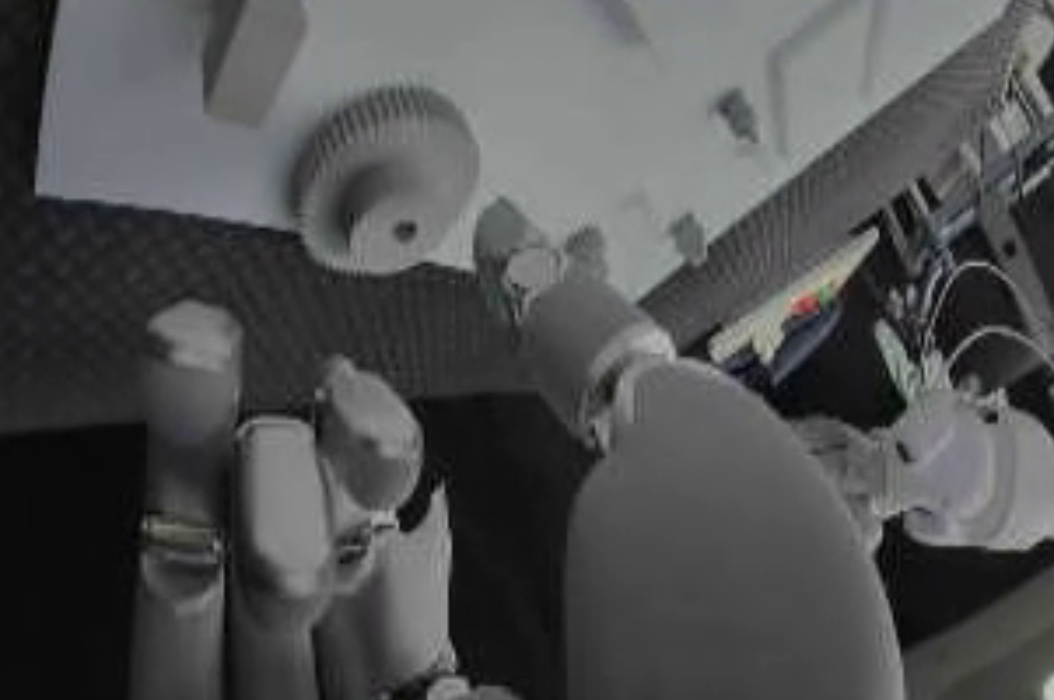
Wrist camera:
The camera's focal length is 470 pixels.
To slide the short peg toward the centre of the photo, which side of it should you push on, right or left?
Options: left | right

left

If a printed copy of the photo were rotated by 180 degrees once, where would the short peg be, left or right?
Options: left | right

right

